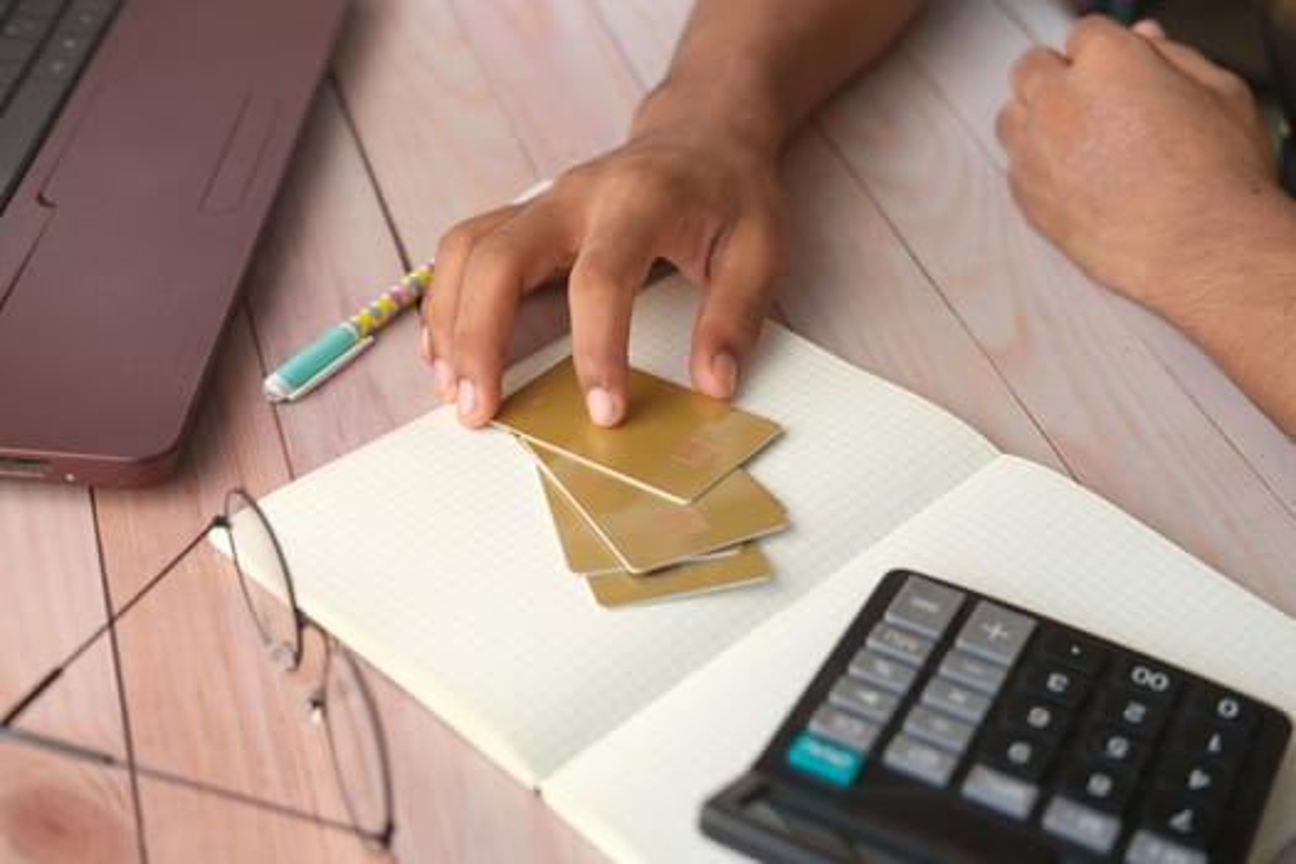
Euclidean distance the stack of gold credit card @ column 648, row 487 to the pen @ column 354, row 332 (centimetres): 15
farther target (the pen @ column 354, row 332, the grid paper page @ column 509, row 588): pen
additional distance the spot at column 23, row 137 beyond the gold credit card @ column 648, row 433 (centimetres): 13
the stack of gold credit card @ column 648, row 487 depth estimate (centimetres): 78
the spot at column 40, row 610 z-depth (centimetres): 76
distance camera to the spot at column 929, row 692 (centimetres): 69
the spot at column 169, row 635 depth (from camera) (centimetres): 75
